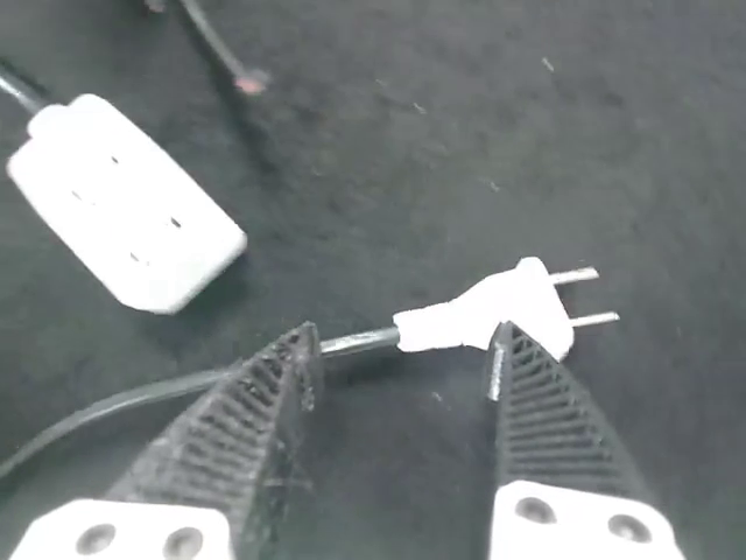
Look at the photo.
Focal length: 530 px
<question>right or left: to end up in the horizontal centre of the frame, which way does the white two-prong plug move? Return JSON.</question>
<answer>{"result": "left"}</answer>
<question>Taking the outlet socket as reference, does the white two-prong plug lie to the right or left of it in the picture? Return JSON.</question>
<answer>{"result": "right"}</answer>
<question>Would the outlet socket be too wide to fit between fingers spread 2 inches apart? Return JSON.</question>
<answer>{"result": false}</answer>
